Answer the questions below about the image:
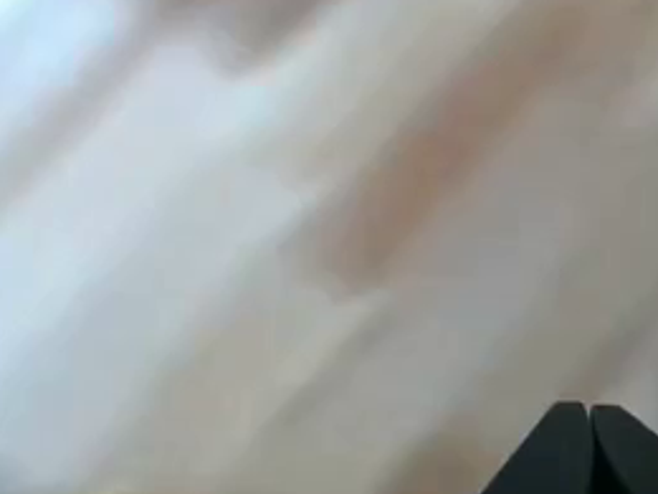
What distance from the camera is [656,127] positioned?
27.6 cm

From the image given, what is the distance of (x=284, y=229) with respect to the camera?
296 mm

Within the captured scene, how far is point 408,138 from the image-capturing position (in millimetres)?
296

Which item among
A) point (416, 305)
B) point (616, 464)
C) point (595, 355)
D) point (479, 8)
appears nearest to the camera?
point (616, 464)

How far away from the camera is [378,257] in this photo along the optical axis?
284 millimetres

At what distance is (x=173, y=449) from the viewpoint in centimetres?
27.9

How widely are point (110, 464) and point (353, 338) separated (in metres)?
0.087

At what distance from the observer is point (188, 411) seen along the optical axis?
0.282 metres

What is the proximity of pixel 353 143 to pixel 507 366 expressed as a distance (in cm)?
9.8

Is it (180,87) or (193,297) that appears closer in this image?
(193,297)

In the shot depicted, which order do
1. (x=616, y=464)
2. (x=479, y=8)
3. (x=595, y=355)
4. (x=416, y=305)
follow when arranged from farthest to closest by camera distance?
(x=479, y=8), (x=416, y=305), (x=595, y=355), (x=616, y=464)

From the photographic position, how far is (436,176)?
11.39 inches

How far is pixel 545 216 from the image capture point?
0.902 feet

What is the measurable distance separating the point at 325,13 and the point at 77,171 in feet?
0.346

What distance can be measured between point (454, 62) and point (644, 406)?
0.464ft

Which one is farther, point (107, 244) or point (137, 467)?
point (107, 244)

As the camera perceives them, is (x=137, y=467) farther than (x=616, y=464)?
Yes

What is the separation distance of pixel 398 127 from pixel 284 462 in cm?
12.2

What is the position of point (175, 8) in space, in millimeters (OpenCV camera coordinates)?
(-54, -89, 337)

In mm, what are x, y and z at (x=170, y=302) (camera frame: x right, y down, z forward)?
(-51, 19, 297)

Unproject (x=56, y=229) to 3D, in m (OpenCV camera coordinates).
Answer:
(-0.092, -0.005, 0.316)

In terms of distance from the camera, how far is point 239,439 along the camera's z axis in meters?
0.275

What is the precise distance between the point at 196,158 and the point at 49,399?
9.5cm
